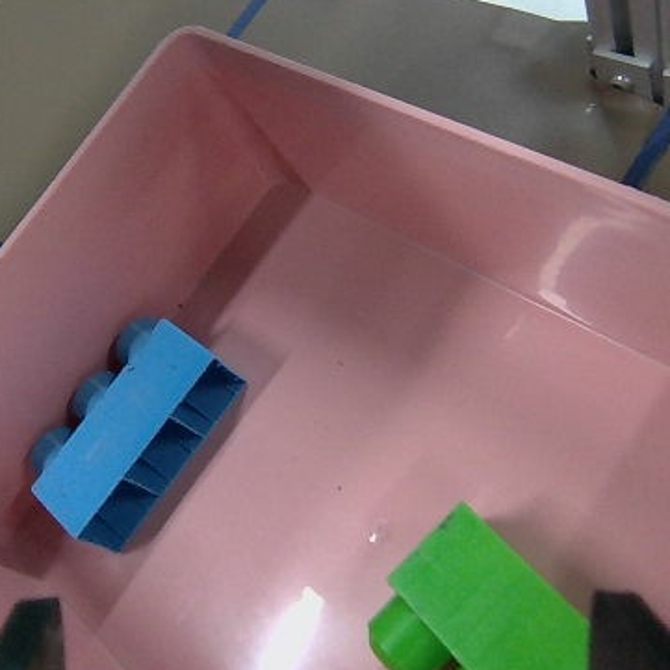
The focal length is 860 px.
gap fingertips the blue block @ (149, 416): 21 centimetres
fingertip-to-green block @ (470, 602) distance: 14 centimetres
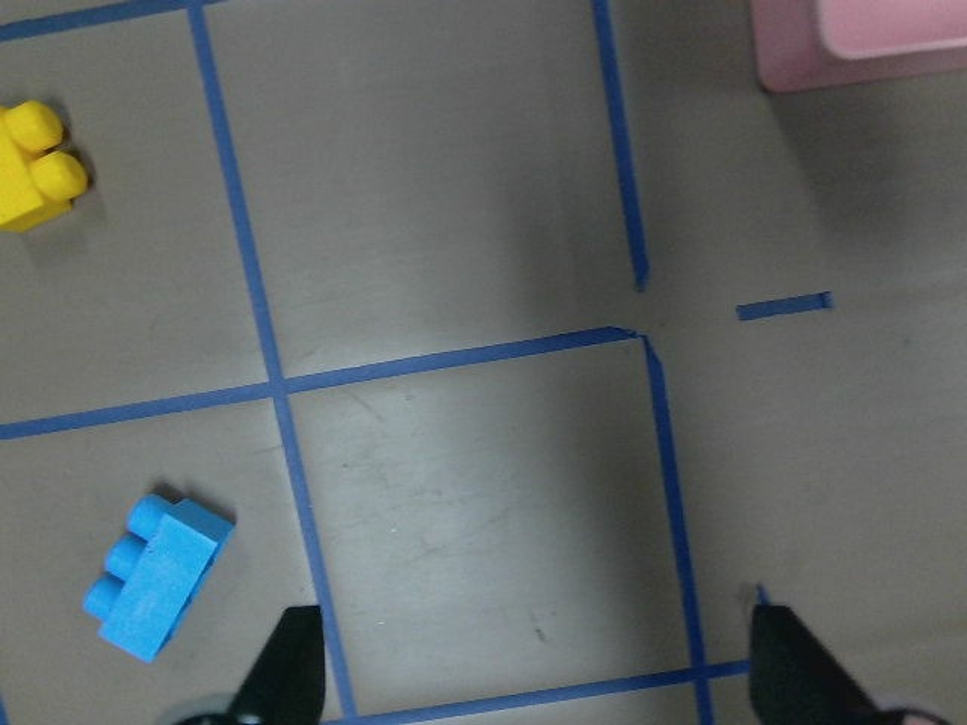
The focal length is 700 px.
gap fingertips the blue block @ (159, 565): 35 centimetres
